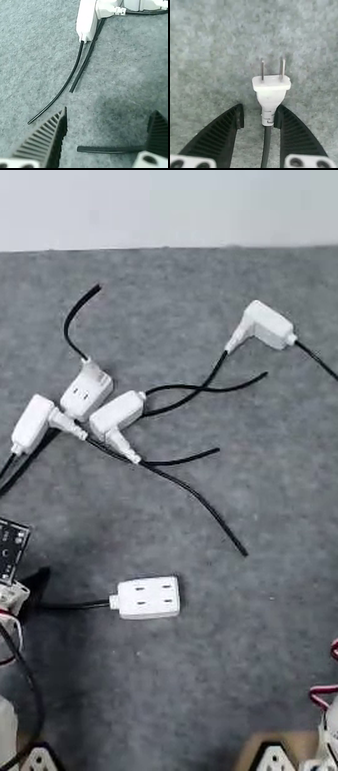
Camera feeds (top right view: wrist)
Judging by eye, the white two-prong plug @ (271, 89) is 101 millimetres from the camera.
The point at (209, 121) is at a depth of 122 millimetres.
The point at (172, 96) sits 112 millimetres from the camera.
The depth of the point at (194, 51) is 100 millimetres.
The photo places the point at (272, 8) at a depth of 93 millimetres.
